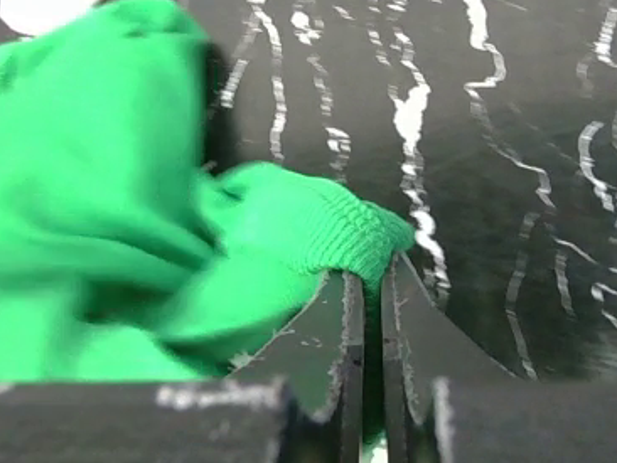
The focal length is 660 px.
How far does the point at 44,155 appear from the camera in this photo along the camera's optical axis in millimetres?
309

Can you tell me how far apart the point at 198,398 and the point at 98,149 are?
290mm

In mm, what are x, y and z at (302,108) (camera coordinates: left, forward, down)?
(3, 334, -63)

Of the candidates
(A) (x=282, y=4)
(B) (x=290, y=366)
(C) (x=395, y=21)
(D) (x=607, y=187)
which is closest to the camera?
(B) (x=290, y=366)

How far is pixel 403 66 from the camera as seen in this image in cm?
31.9

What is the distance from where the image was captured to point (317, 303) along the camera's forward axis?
109 mm

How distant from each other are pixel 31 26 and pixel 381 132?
0.702ft

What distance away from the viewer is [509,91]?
29.8cm

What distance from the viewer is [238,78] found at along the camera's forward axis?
0.35m

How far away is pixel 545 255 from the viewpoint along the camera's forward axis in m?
0.28

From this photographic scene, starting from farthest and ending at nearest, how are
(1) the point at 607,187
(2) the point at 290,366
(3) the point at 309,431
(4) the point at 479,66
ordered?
1. (4) the point at 479,66
2. (1) the point at 607,187
3. (2) the point at 290,366
4. (3) the point at 309,431

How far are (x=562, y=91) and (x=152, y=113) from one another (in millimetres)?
190

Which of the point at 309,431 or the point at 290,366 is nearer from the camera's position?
the point at 309,431

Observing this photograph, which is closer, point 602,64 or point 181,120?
point 602,64

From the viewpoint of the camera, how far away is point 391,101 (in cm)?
31.8

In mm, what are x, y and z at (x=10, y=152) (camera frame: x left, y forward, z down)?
(133, 310, -36)

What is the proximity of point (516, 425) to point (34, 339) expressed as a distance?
0.27m

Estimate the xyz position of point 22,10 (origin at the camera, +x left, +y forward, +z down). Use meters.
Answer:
(0.161, 0.383, -0.126)

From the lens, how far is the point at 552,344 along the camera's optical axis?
27.0 centimetres

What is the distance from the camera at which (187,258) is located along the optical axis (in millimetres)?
291

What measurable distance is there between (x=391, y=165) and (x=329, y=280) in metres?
0.20

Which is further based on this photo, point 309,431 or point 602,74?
point 602,74

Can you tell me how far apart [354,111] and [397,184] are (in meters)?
0.04
